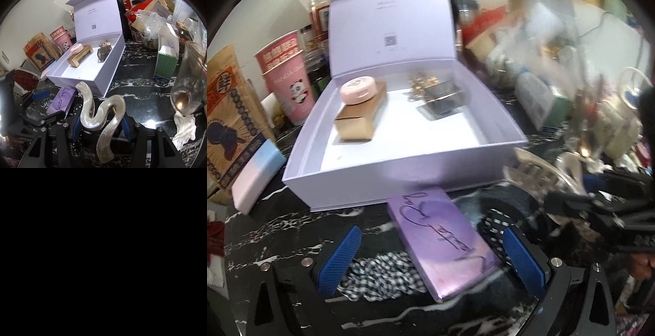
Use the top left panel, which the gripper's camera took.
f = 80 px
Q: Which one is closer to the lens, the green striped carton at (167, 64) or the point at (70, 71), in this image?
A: green striped carton at (167, 64)
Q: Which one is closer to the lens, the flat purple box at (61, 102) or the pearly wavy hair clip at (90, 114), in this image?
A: pearly wavy hair clip
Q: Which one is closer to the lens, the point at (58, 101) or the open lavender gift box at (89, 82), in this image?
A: open lavender gift box at (89, 82)
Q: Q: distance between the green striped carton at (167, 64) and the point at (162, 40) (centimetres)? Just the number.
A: 6.6
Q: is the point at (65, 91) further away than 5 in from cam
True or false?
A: True
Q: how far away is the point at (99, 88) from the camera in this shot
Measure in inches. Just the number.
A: 6.0
